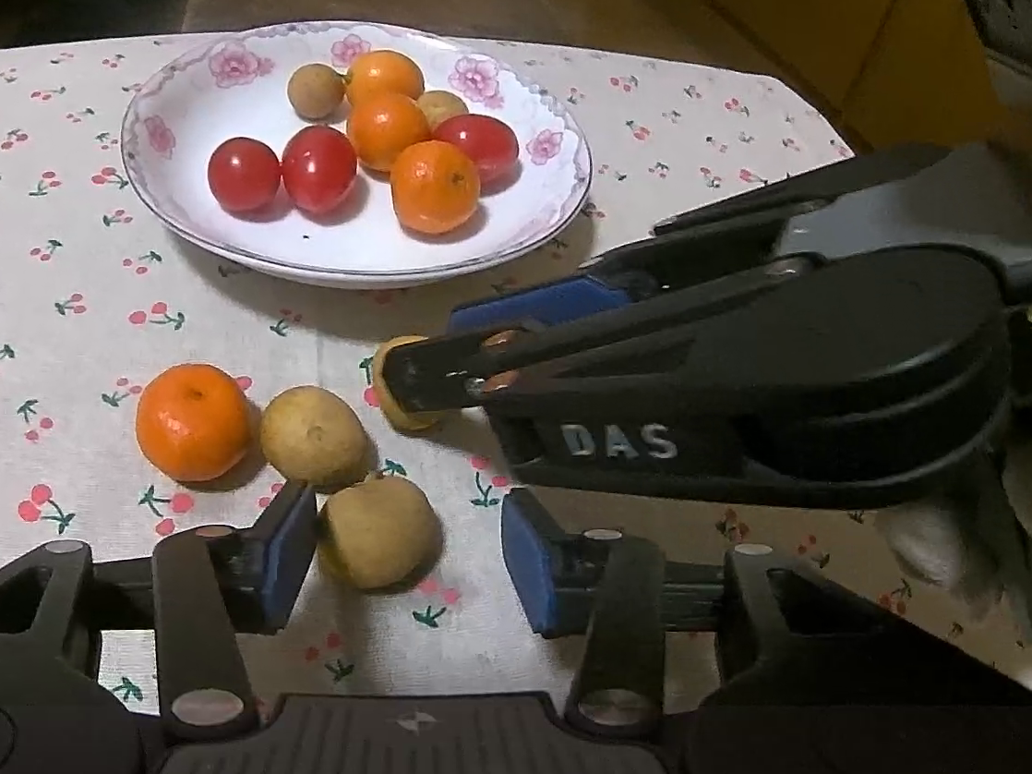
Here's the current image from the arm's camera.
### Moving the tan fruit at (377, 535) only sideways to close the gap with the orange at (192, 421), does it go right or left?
Left.

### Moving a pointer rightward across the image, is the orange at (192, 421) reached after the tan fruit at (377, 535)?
No.

